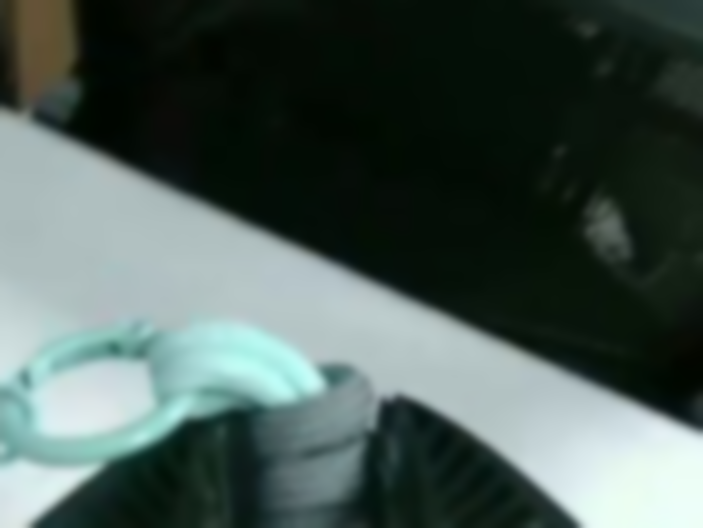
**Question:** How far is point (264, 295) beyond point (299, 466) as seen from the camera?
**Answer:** about 0.334 meters

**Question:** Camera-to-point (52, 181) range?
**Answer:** about 0.480 meters

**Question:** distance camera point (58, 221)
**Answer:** about 0.463 meters

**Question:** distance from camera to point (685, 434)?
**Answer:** about 0.468 meters

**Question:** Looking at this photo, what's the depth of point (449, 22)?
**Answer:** about 0.406 meters

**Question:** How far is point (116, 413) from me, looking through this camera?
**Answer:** about 0.394 meters

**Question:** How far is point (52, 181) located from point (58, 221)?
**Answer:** about 0.026 meters

